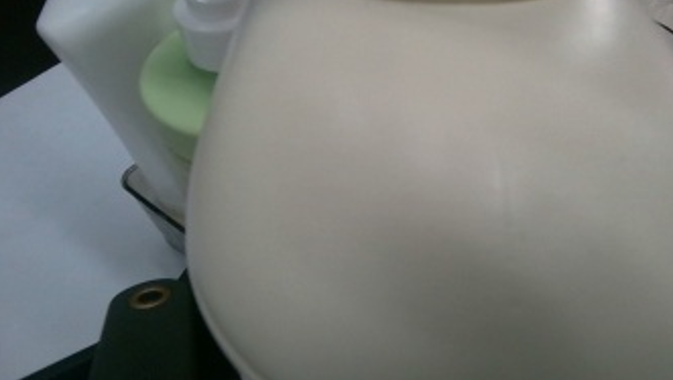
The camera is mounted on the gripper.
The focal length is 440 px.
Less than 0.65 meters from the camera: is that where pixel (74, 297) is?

Yes.

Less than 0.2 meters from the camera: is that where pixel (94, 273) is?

No.

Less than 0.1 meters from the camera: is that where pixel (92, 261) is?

No.

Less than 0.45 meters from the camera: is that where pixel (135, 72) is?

Yes.

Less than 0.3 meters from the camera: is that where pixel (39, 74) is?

No.

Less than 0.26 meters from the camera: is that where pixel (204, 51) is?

Yes.

